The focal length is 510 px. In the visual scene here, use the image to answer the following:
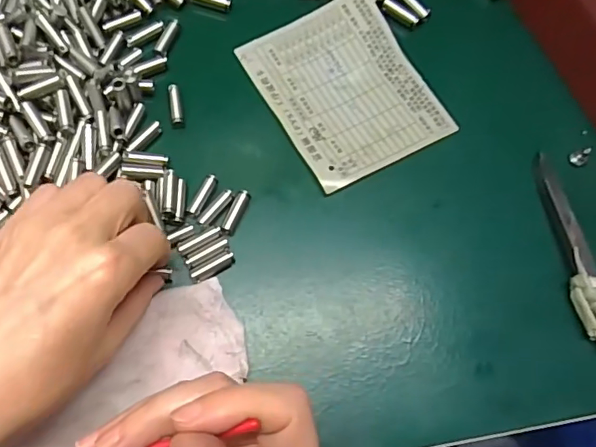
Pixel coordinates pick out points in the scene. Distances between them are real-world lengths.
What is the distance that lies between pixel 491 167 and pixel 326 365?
0.474ft

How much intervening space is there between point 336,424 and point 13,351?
15.2 centimetres

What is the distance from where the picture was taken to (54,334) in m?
0.176

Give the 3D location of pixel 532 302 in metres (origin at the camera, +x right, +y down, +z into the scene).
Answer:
(0.119, 0.041, 0.281)

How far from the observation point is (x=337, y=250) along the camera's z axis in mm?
279

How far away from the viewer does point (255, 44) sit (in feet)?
1.038

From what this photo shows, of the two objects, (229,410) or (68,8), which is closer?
(229,410)

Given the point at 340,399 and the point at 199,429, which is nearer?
the point at 199,429

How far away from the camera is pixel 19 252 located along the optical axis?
0.604 feet

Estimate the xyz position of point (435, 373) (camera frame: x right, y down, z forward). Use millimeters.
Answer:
(67, 75, 262)

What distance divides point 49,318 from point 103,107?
14.7 centimetres

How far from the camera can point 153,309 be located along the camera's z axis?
24.7cm

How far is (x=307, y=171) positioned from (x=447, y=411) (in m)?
0.142

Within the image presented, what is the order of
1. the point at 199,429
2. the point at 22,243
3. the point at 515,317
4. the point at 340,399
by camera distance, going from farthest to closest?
1. the point at 515,317
2. the point at 340,399
3. the point at 22,243
4. the point at 199,429

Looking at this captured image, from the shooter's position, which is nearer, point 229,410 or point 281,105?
point 229,410

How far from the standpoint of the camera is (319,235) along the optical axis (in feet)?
0.919

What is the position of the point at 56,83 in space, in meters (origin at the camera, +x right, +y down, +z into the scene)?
(-0.130, -0.076, 0.264)

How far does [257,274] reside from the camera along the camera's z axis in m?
0.269

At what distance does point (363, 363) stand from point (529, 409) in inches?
3.34

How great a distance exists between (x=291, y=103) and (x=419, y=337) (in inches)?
5.86

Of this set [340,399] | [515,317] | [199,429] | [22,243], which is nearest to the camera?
[199,429]

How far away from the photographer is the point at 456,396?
26.1 cm

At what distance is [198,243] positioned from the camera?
0.865 feet
